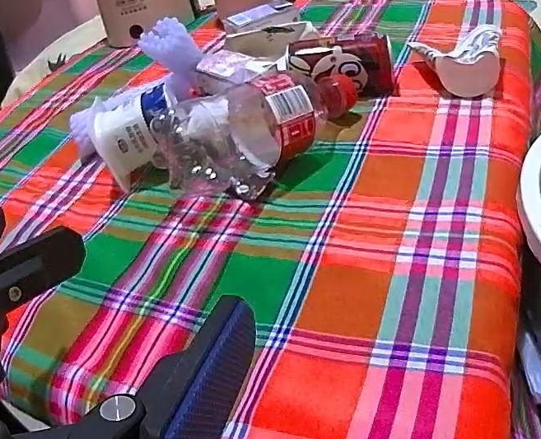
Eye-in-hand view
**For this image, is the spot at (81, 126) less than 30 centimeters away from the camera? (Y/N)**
N

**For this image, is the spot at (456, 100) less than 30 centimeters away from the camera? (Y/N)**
N

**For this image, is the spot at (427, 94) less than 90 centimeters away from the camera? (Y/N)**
Y

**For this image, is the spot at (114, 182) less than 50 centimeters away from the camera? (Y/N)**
Y

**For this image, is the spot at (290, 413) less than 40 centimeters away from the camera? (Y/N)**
Y

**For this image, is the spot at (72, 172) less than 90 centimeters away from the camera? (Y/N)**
Y

